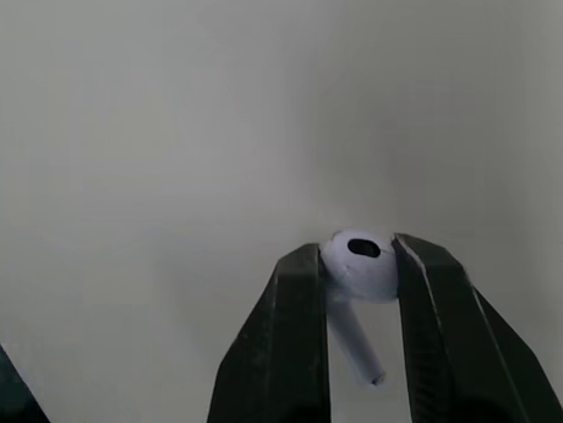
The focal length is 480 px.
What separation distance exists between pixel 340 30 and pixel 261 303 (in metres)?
0.061

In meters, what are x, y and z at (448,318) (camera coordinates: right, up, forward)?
(0.024, -0.015, 0.067)

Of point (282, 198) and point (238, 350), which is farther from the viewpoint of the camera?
point (282, 198)

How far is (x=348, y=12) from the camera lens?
0.099 metres

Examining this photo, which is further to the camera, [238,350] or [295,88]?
[295,88]

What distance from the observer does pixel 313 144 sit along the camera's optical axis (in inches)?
4.25

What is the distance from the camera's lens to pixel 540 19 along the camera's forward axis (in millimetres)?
97

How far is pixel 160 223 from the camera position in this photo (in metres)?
0.116

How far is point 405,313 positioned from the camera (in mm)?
83

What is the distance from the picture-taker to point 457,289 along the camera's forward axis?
72 millimetres

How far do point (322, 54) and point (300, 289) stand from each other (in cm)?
5.4

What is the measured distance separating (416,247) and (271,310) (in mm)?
31

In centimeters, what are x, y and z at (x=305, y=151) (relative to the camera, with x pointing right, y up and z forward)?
(0.6, 1.4, 10.8)

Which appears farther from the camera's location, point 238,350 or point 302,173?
point 302,173

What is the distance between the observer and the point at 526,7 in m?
0.097

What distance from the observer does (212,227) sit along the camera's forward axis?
11.5 centimetres

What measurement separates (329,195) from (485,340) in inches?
2.13

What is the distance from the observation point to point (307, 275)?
0.078 m

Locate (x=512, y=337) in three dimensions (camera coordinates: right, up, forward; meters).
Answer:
(0.033, -0.018, 0.065)

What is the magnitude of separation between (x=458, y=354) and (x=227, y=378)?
32mm

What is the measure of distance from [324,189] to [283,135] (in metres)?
0.016
